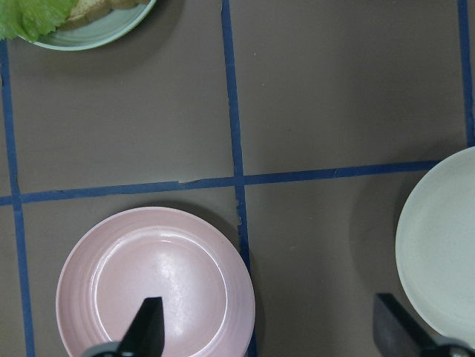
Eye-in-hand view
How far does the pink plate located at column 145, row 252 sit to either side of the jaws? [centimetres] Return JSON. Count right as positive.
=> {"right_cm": -11.5}
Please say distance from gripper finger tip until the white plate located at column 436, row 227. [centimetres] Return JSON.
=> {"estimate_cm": 26.5}
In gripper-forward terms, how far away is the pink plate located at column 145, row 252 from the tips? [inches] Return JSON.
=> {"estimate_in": 8.1}
